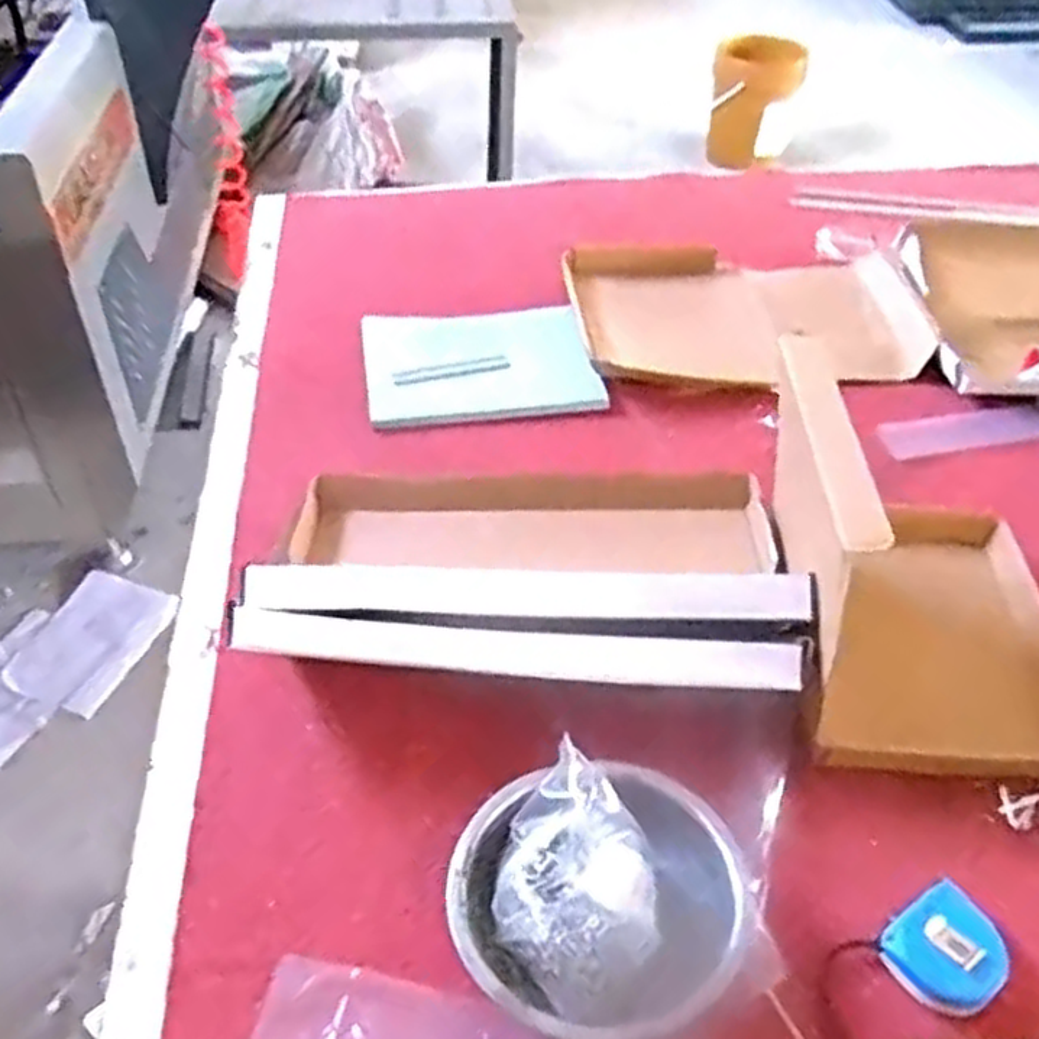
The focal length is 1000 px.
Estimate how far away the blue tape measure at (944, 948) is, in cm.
62.5
